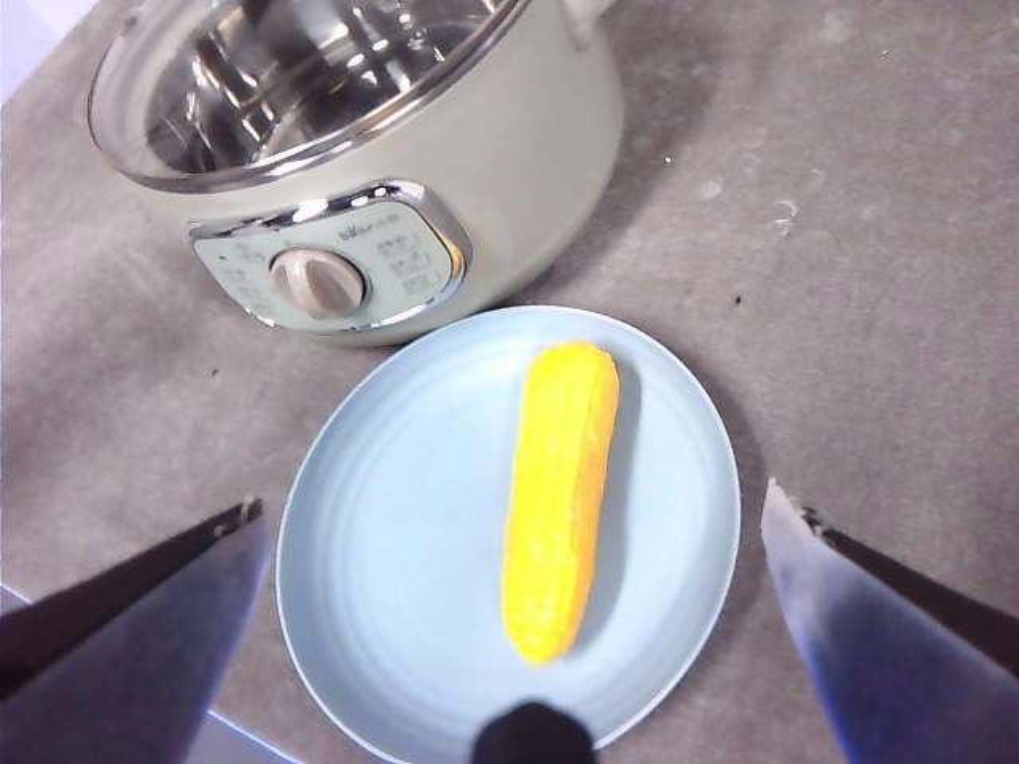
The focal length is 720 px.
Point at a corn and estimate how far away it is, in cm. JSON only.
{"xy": [570, 389], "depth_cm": 29.7}
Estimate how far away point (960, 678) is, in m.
0.079
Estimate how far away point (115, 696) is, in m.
0.080
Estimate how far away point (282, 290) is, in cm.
31.6
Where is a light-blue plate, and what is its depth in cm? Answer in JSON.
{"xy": [390, 537], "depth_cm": 32.9}
